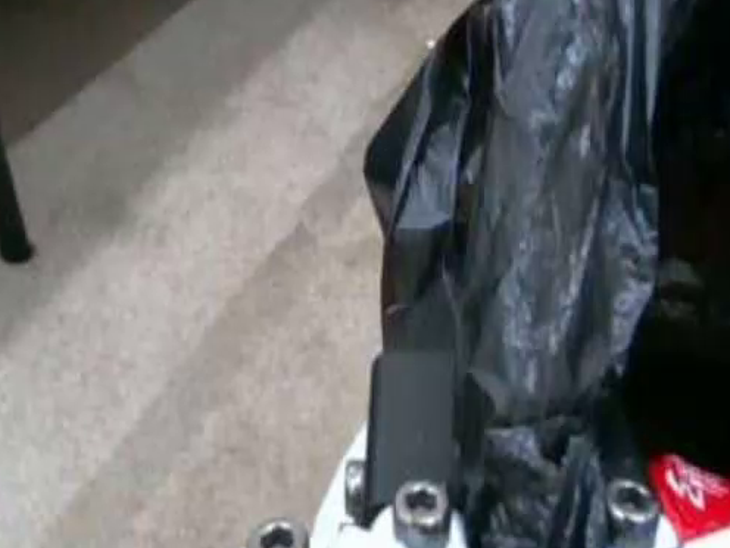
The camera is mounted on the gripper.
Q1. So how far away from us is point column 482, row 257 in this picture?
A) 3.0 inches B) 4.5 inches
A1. B)

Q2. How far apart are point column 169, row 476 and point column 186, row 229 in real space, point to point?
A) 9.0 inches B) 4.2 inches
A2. A)

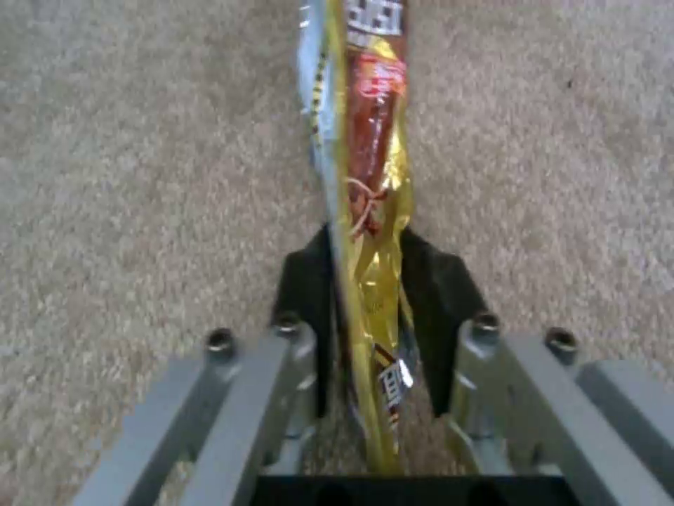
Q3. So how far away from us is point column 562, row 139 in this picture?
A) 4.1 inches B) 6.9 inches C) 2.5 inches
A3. B)

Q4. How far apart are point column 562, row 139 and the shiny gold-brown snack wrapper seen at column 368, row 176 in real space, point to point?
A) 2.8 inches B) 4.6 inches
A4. B)

